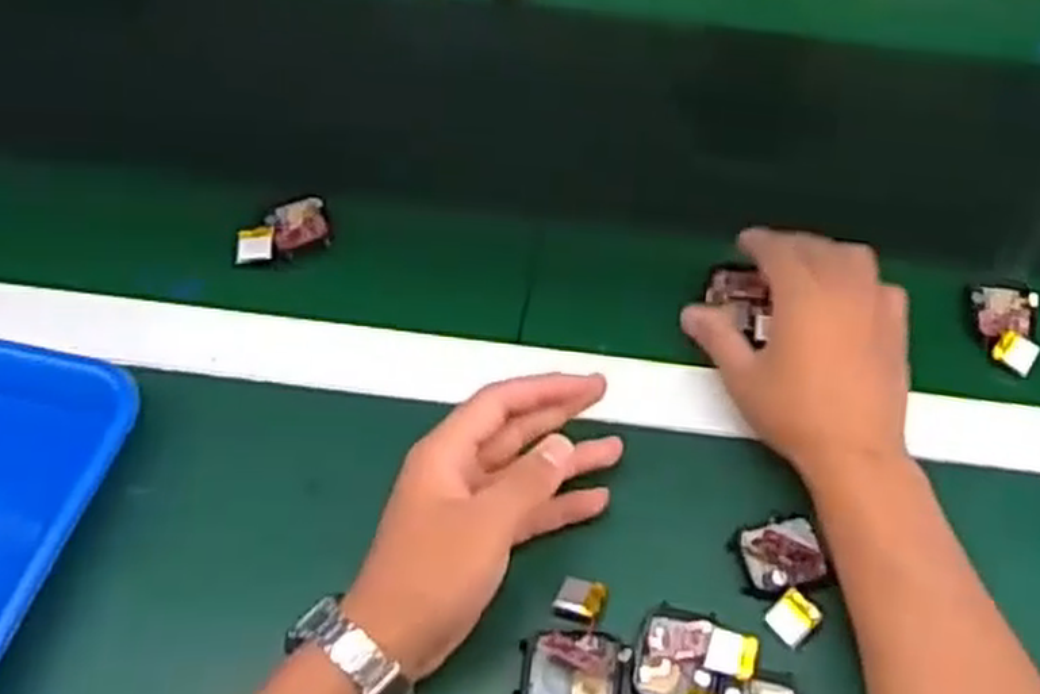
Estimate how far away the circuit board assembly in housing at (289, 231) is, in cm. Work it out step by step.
Endpoints: (234, 250), (330, 218)
True size ≈ 5.9 cm
Apparent size = sqrt((330 - 234)^2 + (250 - 218)^2) = 101 px
Focal length ≈ 1070 px
Depth = focal length * true size / apparent size = 1070 * 5.9 / 101 = 62.5 cm
